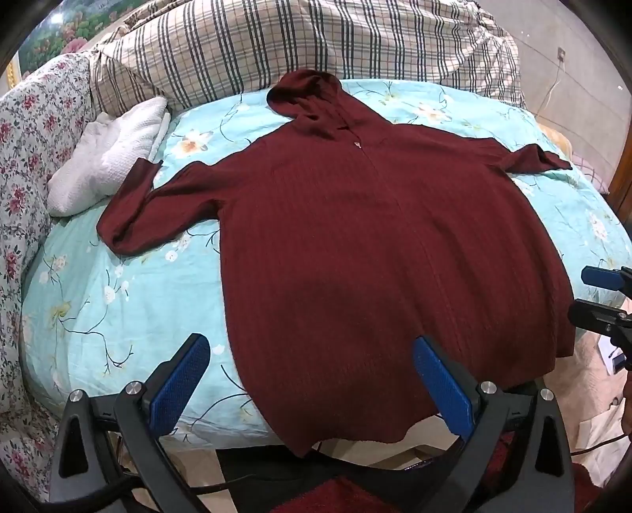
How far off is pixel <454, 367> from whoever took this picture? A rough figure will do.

around 8 cm

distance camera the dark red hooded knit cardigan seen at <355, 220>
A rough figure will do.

around 30 cm

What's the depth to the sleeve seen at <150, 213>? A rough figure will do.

around 34 cm

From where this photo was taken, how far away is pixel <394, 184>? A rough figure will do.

around 33 cm

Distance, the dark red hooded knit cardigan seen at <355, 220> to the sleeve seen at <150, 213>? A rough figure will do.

around 33 cm

